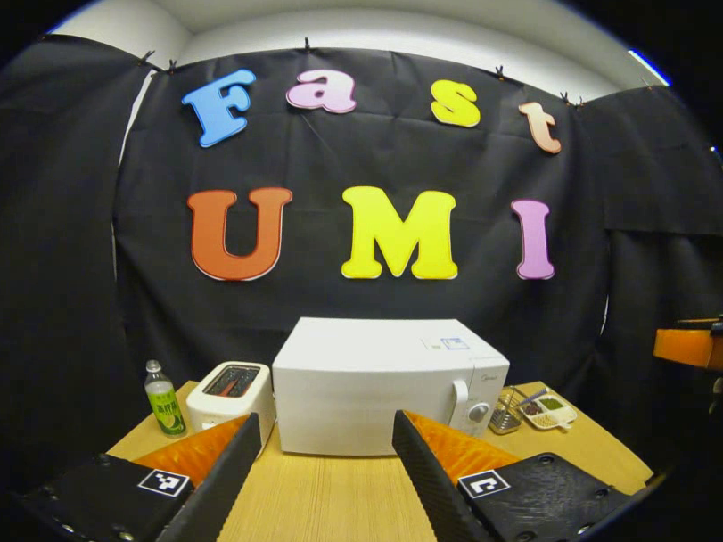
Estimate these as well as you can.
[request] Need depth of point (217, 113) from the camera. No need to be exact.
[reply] 0.69 m
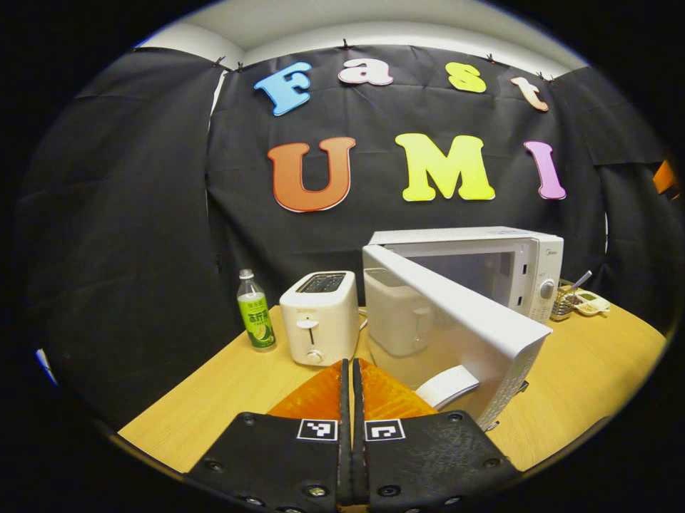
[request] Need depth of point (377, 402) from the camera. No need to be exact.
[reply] 0.09 m
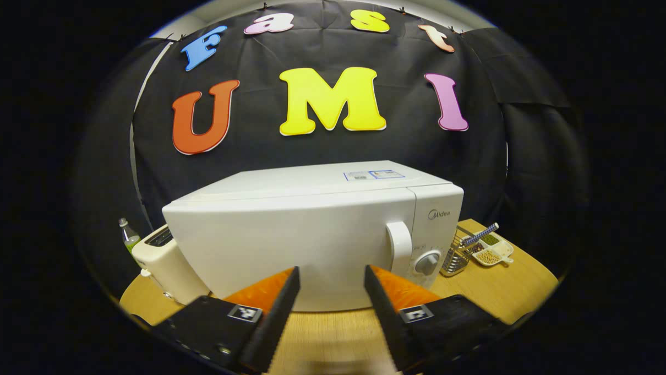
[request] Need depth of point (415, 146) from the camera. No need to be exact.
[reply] 0.54 m
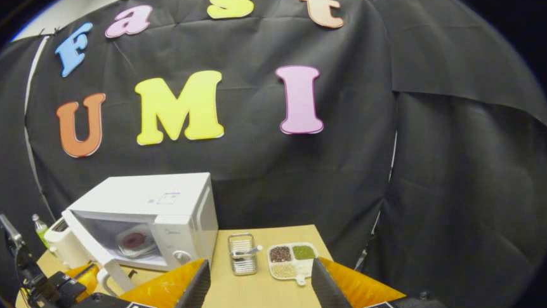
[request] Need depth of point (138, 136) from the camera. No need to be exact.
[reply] 0.71 m
